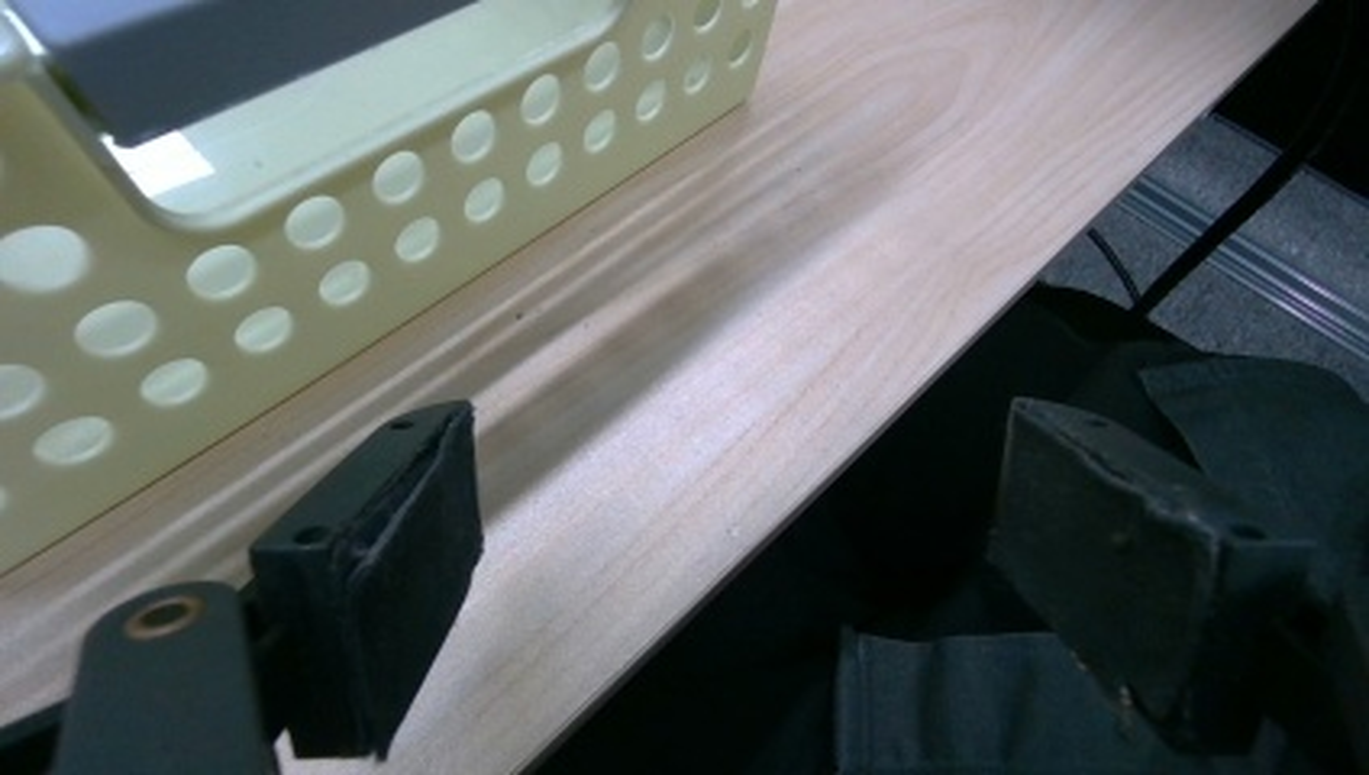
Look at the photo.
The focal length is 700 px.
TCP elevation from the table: 23 mm
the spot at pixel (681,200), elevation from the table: 0 mm
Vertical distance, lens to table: 124 mm
